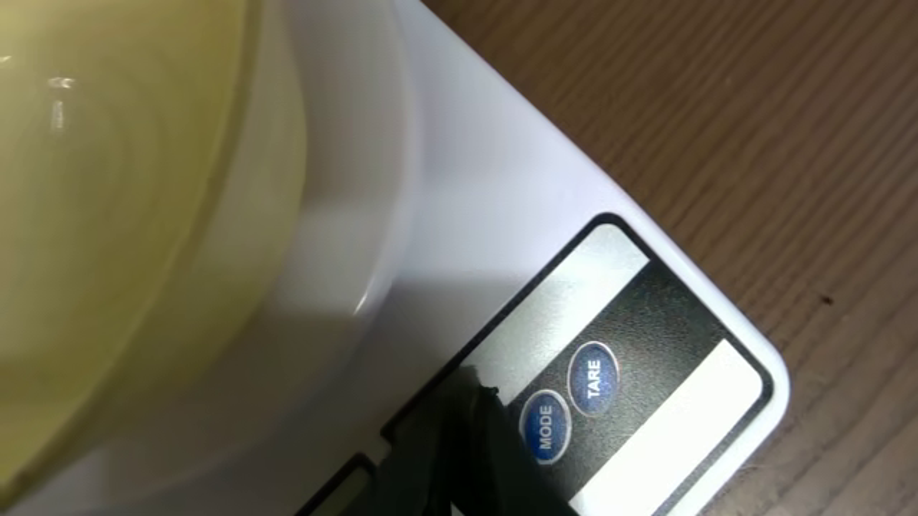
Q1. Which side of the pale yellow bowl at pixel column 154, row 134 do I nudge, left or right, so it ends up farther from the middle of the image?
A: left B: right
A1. B

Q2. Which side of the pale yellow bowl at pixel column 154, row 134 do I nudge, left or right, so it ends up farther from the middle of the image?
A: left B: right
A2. B

